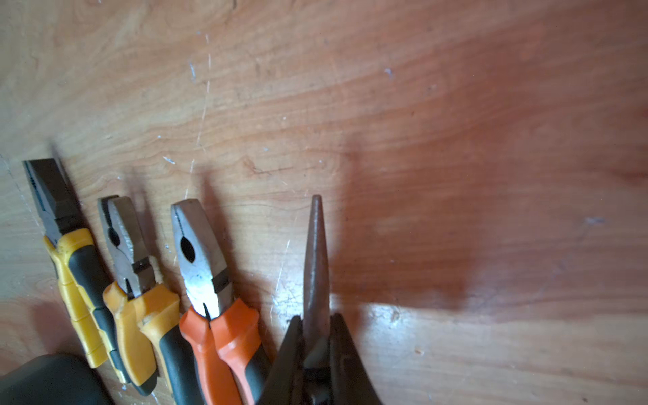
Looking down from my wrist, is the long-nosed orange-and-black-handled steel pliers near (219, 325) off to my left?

yes

